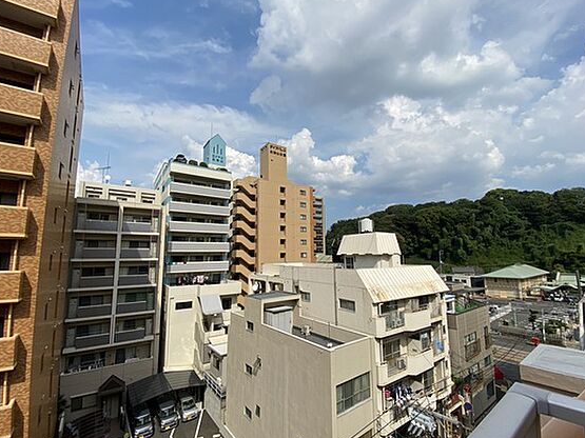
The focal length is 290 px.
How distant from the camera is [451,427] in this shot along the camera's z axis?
45.2ft

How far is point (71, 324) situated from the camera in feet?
54.3

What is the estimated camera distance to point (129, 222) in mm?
19181

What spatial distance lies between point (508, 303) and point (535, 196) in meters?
34.2

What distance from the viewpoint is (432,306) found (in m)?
14.1

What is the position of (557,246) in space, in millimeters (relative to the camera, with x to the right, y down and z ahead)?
(44773, 4733, 47887)

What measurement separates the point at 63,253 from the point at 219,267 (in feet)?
34.1

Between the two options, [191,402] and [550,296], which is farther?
[550,296]

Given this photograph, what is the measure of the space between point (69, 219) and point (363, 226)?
16.2 metres

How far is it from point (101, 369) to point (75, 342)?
2147 millimetres

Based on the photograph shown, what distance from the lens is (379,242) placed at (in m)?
16.1

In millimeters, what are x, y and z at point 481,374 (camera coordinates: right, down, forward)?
(10708, 8815, 16042)

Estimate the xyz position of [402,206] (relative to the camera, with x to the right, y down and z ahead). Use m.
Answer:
(29.34, -3.21, 76.96)

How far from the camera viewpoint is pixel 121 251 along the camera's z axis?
1862cm

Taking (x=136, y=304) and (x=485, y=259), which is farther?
(x=485, y=259)

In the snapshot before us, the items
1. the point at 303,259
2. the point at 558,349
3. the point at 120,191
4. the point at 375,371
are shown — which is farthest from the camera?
the point at 303,259

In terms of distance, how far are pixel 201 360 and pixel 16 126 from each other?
50.7 ft

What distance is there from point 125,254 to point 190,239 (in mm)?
4759

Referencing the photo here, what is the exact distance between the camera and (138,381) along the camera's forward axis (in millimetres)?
17292

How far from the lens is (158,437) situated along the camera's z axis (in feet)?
48.6

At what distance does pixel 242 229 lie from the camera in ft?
89.3

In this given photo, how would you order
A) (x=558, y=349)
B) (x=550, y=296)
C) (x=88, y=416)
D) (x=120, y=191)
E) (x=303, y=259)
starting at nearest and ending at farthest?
(x=558, y=349) < (x=88, y=416) < (x=120, y=191) < (x=303, y=259) < (x=550, y=296)

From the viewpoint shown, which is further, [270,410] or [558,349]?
[270,410]
